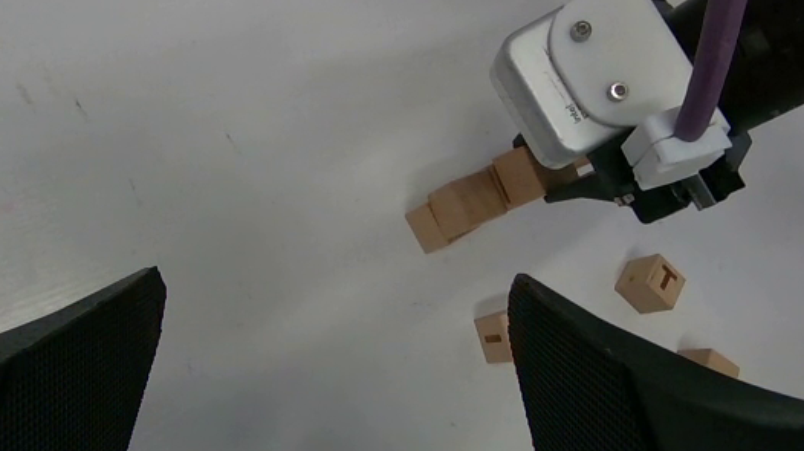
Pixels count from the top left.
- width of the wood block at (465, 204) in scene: 3 centimetres
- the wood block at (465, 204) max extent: 4 centimetres
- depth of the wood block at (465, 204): 34 centimetres
